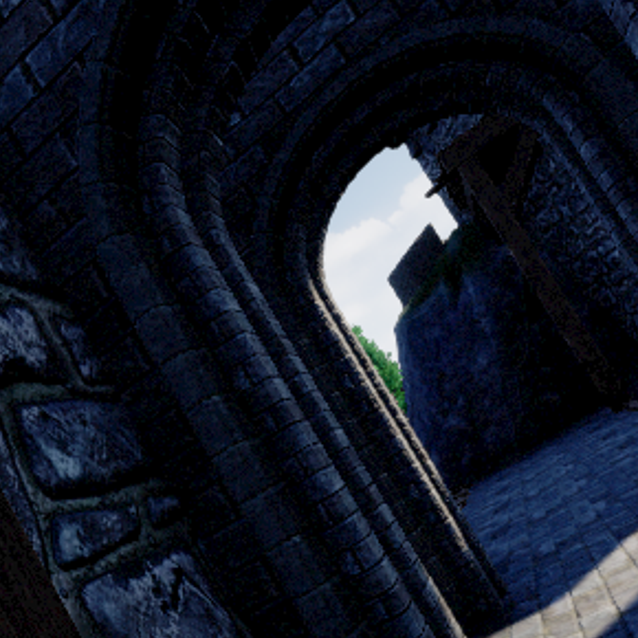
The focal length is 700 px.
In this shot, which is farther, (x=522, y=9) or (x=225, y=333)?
(x=522, y=9)

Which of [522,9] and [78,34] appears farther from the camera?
[522,9]

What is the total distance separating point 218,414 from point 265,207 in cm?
237

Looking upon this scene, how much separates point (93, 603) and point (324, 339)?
2961 mm

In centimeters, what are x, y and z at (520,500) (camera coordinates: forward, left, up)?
(822, -231, -214)

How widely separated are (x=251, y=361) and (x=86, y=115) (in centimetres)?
110

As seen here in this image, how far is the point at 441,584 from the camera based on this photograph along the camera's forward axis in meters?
4.20

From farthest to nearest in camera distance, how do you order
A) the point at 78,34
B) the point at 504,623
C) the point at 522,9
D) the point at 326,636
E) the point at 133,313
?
1. the point at 522,9
2. the point at 504,623
3. the point at 78,34
4. the point at 133,313
5. the point at 326,636

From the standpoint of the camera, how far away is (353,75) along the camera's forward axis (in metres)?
4.64

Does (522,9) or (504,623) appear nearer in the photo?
(504,623)

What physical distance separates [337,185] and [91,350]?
8.81 ft

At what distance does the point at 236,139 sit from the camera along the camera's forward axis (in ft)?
16.7

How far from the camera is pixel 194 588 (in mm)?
2514

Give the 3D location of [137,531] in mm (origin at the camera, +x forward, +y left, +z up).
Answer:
(2417, 663, -771)

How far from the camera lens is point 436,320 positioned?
566 inches

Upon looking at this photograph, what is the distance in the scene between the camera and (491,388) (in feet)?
43.7

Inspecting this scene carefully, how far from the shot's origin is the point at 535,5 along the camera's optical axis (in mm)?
4710

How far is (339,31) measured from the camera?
4989mm

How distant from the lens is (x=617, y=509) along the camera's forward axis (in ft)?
17.9

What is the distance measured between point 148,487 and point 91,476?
1.15 feet

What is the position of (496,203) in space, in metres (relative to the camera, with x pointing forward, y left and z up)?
(12.48, -2.77, 1.71)

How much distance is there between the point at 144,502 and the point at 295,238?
2.63 m

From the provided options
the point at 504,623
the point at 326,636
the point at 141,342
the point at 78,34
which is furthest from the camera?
the point at 504,623
